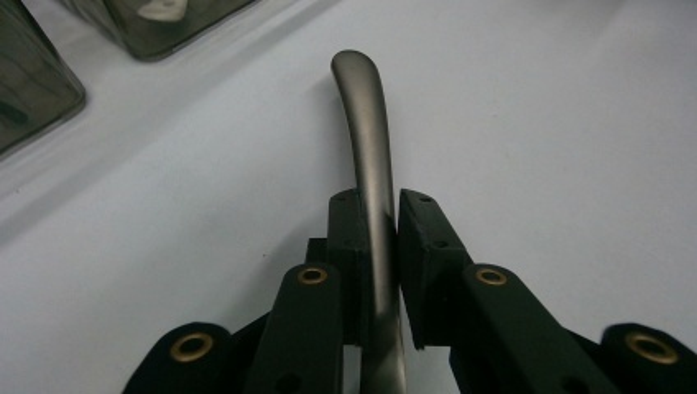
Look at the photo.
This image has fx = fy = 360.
The spot at <408, 76> or the spot at <109, 335>, farther from camera?
Answer: The spot at <408, 76>
The spot at <143, 245> or the spot at <523, 23>, farther from camera?
Answer: The spot at <523, 23>
The spot at <109, 335> and the spot at <523, 23>: distance (centimetres)?
Answer: About 23 cm
How far from the camera would you say the spot at <130, 260> is (centimetres)?
Answer: About 11 cm
distance camera the spot at <40, 258>
Answer in centimetres.
Answer: About 11 cm
Could you tell me how far apart the spot at <656, 288> and the spot at <143, 245> really are (centimetres)?
Answer: About 18 cm
If I'm looking through this camera, how far away is the spot at <656, 288> (centimetres)?
Answer: About 12 cm
what is distance between the spot at <408, 76> and the spot at <130, 260>
Answer in centimetres.
Answer: About 13 cm
